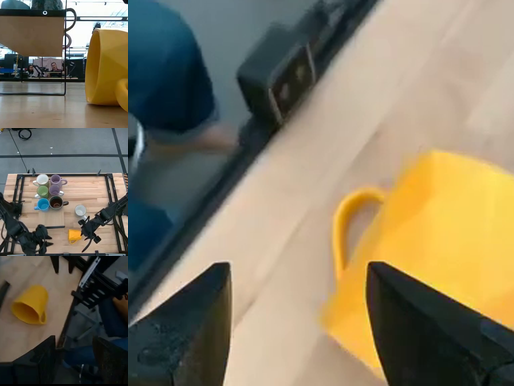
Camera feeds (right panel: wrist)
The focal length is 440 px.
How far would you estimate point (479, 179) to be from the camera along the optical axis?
0.190m

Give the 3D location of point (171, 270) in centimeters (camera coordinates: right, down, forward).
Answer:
(-10.0, 5.2, 28.0)

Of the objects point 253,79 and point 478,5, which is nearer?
point 253,79

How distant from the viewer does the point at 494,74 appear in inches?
12.40

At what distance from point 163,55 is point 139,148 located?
50.2 centimetres

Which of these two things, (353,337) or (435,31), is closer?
(353,337)

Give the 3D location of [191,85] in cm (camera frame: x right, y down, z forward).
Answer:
(-23.2, -19.3, 75.9)

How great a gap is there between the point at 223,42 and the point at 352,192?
1.253 m

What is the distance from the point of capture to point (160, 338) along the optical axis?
6.3 cm

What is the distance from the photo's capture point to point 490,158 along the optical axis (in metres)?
0.290

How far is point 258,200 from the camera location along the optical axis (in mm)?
292

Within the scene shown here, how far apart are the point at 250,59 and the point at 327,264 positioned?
0.137 metres

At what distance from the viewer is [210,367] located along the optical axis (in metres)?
0.077

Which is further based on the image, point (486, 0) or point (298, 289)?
point (486, 0)

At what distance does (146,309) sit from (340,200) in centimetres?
14.5

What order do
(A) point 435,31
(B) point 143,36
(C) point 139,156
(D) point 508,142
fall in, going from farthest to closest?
(C) point 139,156 > (B) point 143,36 > (A) point 435,31 > (D) point 508,142

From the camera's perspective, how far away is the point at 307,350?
0.252 m

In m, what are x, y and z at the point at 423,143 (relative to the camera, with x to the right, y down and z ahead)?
(0.066, -0.032, 0.298)

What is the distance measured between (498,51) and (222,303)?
0.988 feet

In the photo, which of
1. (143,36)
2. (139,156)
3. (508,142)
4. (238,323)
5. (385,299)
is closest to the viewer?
(385,299)

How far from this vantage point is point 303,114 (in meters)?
0.315

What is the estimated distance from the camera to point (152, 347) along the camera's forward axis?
2.38 inches

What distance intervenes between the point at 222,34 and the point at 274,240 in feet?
4.211
